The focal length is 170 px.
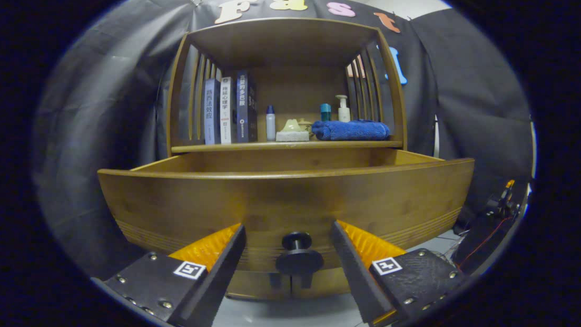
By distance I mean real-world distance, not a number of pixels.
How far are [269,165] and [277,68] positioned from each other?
51.4cm

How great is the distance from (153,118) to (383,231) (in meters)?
0.922

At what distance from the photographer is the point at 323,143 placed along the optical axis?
0.347m

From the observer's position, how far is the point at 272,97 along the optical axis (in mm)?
649

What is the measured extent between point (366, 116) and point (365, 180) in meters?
0.465

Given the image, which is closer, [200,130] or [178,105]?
[178,105]

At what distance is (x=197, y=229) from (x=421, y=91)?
3.883ft

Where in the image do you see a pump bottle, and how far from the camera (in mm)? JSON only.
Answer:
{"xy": [343, 108], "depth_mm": 584}

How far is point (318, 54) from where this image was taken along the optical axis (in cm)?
51.8

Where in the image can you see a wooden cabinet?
(284,123)

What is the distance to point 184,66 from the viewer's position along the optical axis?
334 millimetres

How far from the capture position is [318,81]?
64.3 centimetres

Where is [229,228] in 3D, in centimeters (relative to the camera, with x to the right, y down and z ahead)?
(-5.2, 6.4, 13.3)

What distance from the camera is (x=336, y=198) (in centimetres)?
14.1

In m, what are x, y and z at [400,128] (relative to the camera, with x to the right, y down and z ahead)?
(0.259, -0.092, 0.342)

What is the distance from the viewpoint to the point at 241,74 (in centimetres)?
47.9

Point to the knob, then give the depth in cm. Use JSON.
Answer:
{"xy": [298, 255], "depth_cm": 11.3}

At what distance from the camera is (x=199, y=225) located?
142 mm

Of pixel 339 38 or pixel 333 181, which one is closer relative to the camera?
pixel 333 181

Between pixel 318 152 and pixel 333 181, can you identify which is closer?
pixel 333 181

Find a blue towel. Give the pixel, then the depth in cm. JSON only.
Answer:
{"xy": [351, 130], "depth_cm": 37.8}
